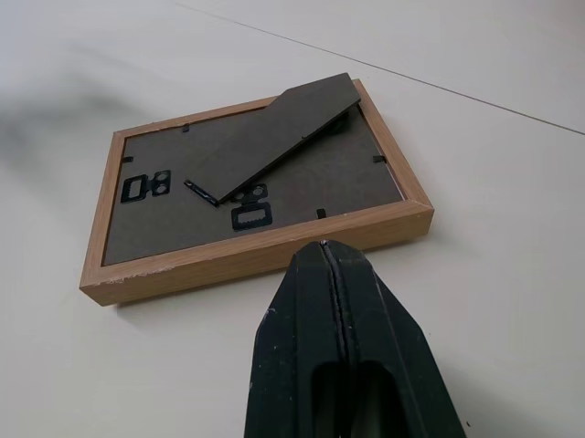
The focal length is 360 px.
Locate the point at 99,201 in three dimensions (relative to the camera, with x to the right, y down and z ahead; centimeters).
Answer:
(-9.6, -0.9, 18.3)

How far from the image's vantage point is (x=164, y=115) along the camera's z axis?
0.25 m

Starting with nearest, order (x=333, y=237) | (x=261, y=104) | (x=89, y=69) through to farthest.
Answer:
1. (x=333, y=237)
2. (x=261, y=104)
3. (x=89, y=69)

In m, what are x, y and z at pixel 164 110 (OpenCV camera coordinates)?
(-0.089, -0.078, 0.258)

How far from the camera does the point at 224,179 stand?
17.7cm

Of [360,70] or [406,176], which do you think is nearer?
[406,176]

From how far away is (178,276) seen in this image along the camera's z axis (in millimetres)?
155

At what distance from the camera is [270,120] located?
0.654ft

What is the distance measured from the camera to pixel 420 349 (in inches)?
2.41

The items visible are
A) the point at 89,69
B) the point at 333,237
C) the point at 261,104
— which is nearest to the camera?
the point at 333,237

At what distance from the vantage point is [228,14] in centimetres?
35.4

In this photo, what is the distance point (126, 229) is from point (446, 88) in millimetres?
211

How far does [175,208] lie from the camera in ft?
0.57

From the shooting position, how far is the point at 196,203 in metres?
0.17

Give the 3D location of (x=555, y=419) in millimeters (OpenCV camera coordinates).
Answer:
(87, 66, 116)

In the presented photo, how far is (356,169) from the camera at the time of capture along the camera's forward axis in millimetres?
175

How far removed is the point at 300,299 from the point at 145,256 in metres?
0.11

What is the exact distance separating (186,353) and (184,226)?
5.6cm

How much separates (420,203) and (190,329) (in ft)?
0.36

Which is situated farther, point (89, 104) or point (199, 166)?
point (89, 104)

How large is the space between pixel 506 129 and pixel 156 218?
0.20 meters

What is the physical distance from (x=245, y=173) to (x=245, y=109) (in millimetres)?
58

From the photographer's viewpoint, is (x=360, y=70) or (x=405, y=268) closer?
(x=405, y=268)
